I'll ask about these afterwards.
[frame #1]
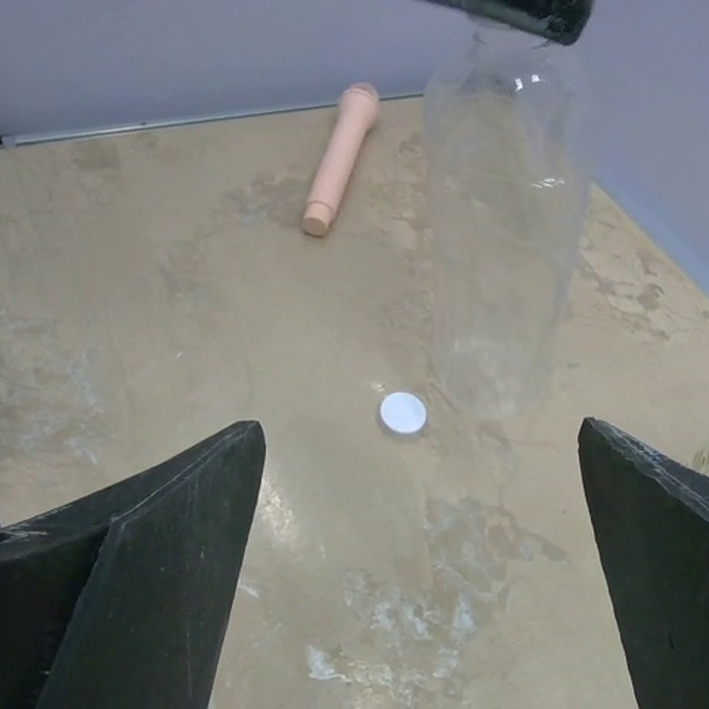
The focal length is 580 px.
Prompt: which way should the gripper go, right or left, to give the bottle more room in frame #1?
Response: Left.

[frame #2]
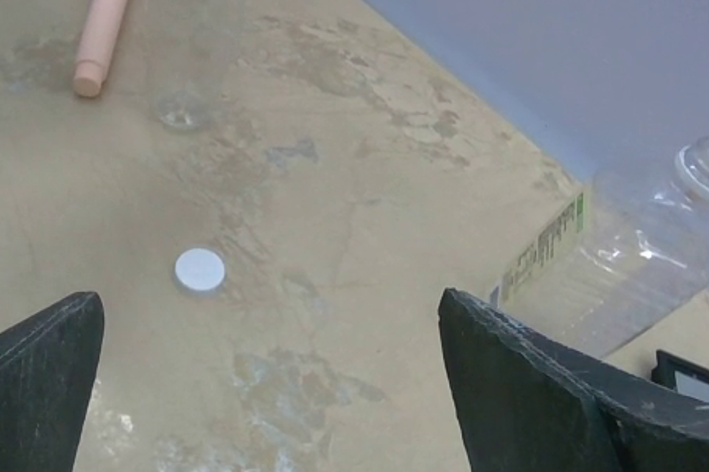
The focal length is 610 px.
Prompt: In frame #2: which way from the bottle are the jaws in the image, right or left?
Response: Left.

